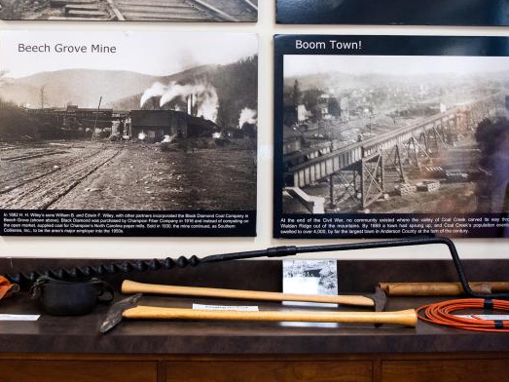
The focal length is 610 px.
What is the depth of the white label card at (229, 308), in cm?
219.4
